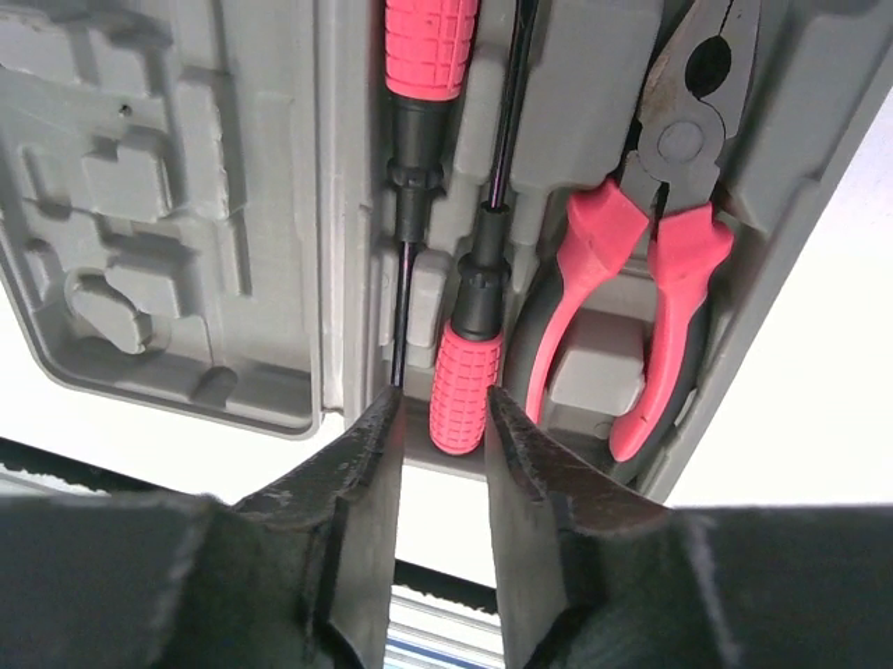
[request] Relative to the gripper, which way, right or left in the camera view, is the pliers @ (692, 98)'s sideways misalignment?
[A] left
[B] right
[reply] B
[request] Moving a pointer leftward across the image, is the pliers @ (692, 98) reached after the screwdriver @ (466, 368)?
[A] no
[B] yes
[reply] A
